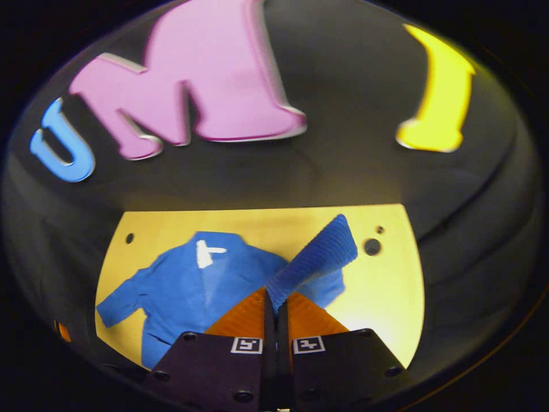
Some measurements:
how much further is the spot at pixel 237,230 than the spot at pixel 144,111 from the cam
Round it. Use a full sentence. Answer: The depth offset of the spot at pixel 237,230 relative to the spot at pixel 144,111 is 32cm.
